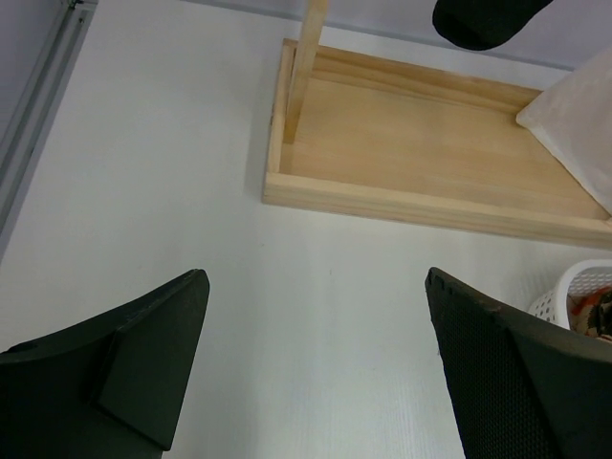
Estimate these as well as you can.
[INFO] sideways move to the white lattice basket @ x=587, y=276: 320 mm right
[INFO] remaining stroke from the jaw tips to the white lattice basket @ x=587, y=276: 157 mm
